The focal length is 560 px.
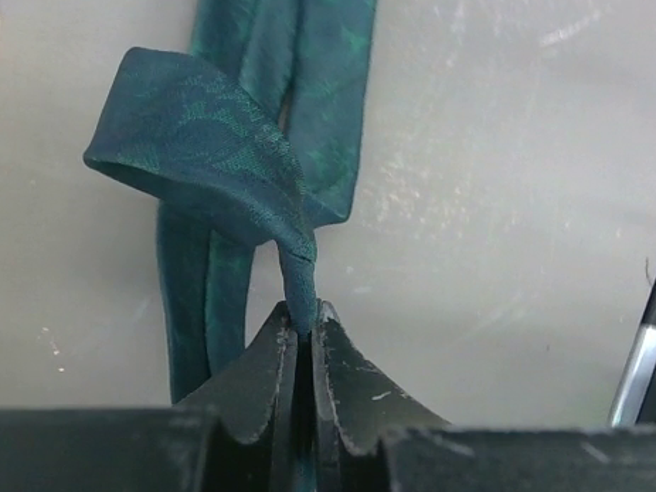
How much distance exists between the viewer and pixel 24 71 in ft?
0.77

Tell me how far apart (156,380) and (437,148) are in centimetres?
16.4

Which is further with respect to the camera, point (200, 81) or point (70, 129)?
point (70, 129)

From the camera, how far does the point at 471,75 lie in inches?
9.42

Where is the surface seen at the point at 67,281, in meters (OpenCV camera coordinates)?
(-0.118, 0.016, 0.245)

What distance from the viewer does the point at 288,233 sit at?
12.6 cm

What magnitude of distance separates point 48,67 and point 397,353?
19.9 centimetres

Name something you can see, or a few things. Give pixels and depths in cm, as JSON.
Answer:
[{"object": "fabric", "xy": [224, 139], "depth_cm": 12.7}]

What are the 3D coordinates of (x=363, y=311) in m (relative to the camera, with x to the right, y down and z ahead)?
(0.016, 0.029, 0.250)

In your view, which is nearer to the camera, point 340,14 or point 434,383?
point 340,14

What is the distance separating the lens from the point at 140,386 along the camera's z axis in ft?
0.82

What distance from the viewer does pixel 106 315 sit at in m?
0.25

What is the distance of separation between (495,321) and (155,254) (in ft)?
0.51

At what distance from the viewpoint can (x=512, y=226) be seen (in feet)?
0.81

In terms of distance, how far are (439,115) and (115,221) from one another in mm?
150

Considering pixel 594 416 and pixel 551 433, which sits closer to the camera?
pixel 551 433

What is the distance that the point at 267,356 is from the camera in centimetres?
10.5

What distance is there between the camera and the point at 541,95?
9.47 inches
